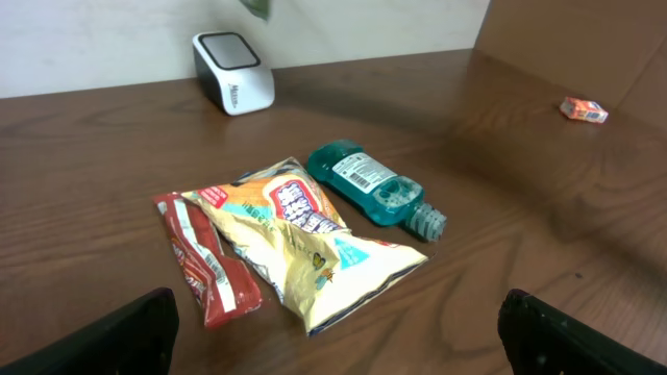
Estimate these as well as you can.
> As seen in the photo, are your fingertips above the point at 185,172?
No.
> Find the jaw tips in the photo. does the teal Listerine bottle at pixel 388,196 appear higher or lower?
Higher.
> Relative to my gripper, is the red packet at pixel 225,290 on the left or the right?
left
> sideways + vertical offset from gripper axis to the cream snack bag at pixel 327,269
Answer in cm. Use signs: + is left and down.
0.5, 8.9
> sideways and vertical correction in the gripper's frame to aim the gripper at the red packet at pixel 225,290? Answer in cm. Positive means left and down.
8.3, 11.0
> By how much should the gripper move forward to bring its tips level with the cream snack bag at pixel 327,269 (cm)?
12.4
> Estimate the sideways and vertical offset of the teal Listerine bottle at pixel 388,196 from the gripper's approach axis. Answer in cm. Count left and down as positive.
-5.6, 9.6
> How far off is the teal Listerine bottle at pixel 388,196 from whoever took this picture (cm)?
36.4
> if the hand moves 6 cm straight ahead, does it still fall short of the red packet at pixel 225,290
Yes.
